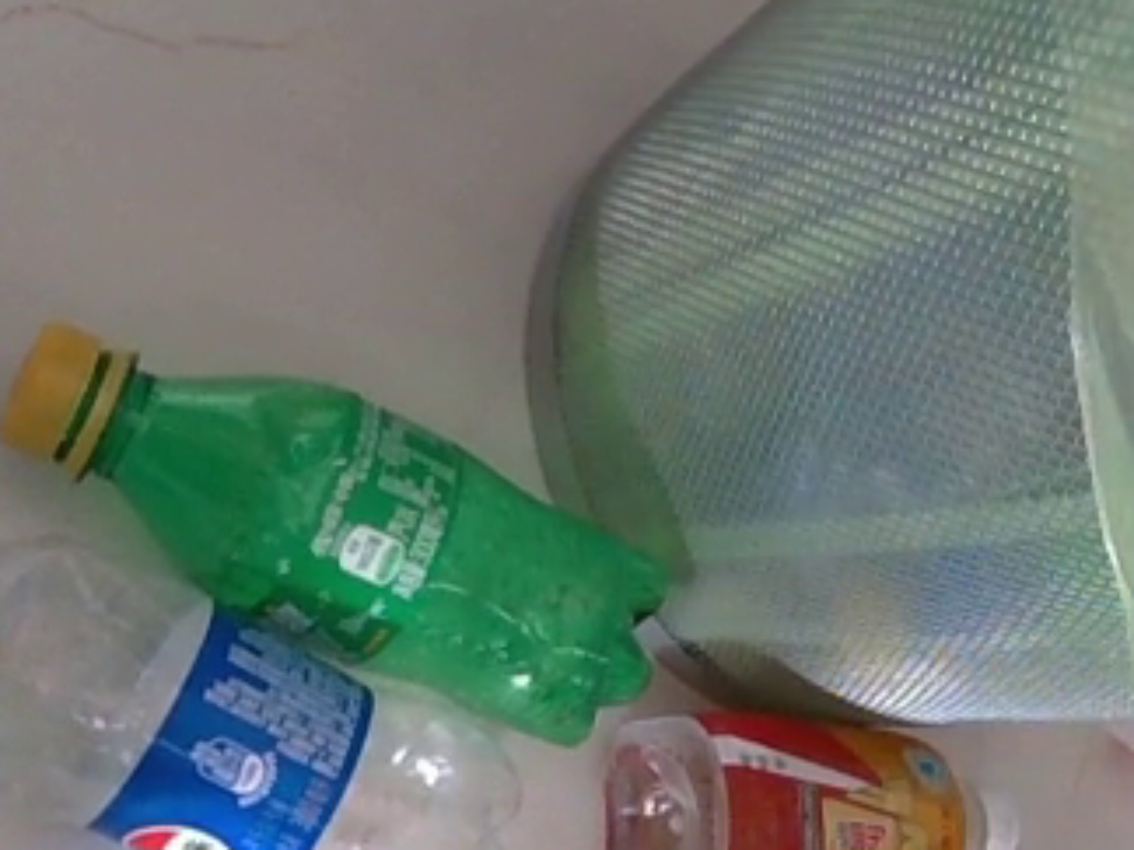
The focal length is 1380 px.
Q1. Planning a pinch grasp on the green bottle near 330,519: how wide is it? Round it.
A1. 5 centimetres

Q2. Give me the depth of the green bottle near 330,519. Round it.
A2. 30 centimetres

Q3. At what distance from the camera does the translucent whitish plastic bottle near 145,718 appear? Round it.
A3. 28 centimetres

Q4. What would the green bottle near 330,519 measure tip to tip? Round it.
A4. 16 centimetres

